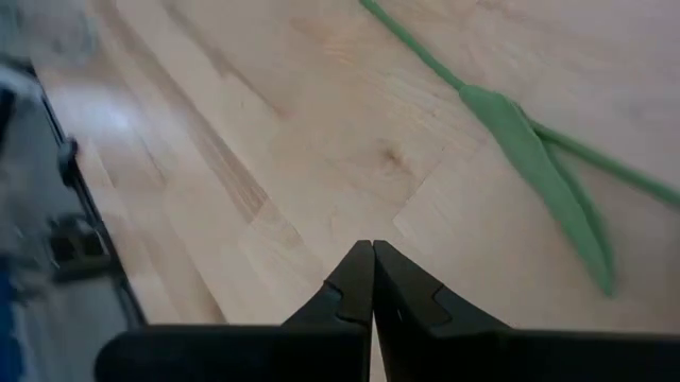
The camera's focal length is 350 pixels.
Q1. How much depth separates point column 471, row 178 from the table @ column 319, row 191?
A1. approx. 0.048 m

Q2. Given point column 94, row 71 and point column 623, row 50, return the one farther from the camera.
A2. point column 94, row 71

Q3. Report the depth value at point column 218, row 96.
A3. approx. 0.259 m

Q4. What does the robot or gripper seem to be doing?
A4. Possibly reaching for a green, leafy-looking item

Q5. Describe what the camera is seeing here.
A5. The camera looks down at a light wooden surface, with the black fingers of a gripper at the bottom edge. A long, thin green item with a flat, leaf-like part lies at the upper right. Past the surface's edge on the left is a blurry grey area with some dark objects and a bit of blue.

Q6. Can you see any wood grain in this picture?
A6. Yes, wood grain shows clearly on the pale surface.

